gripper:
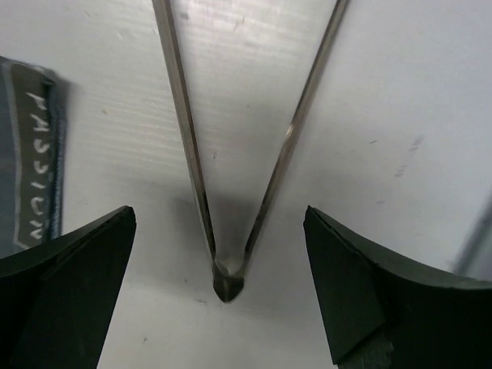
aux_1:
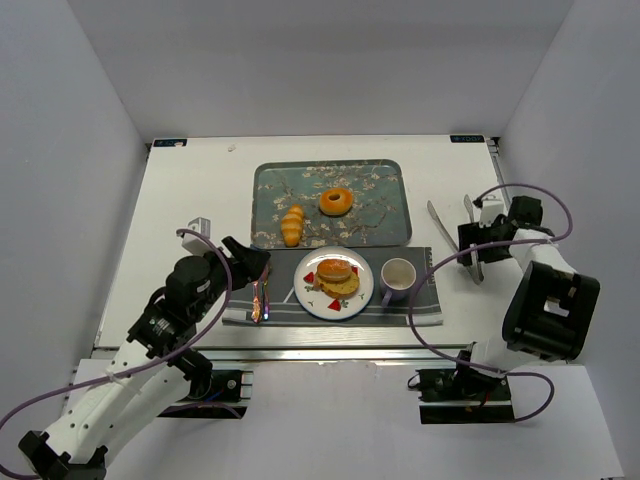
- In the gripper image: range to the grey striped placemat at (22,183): 18.1 centimetres
